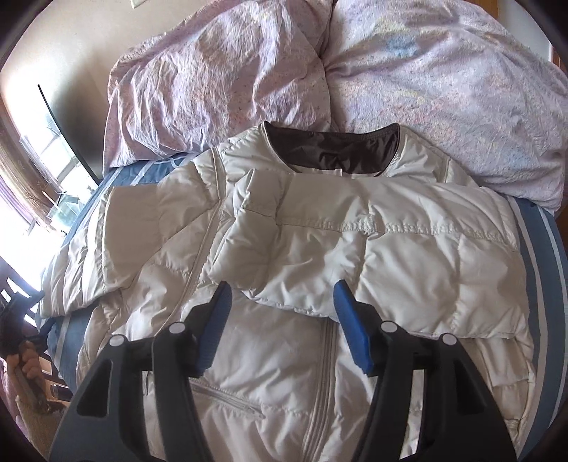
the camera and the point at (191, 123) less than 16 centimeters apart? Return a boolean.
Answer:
false
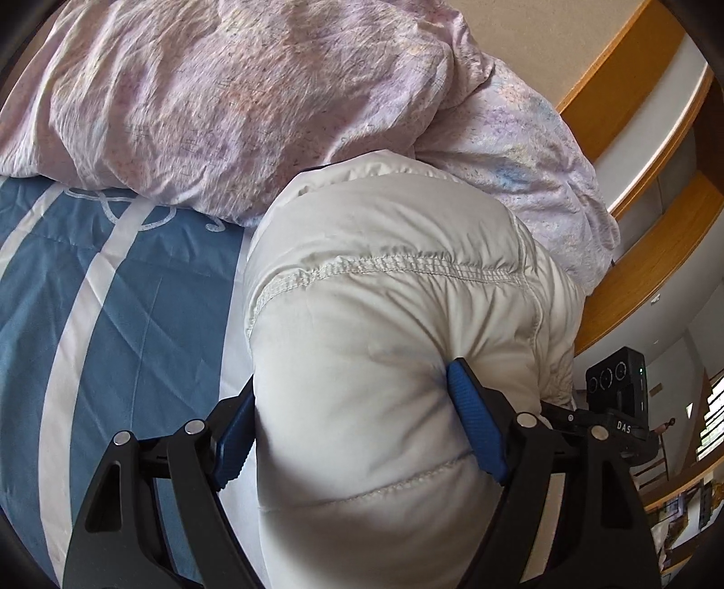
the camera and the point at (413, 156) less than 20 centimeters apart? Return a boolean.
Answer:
false
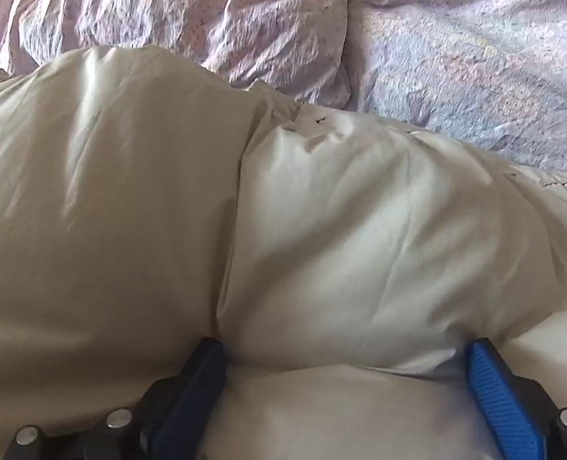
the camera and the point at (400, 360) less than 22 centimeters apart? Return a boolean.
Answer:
true
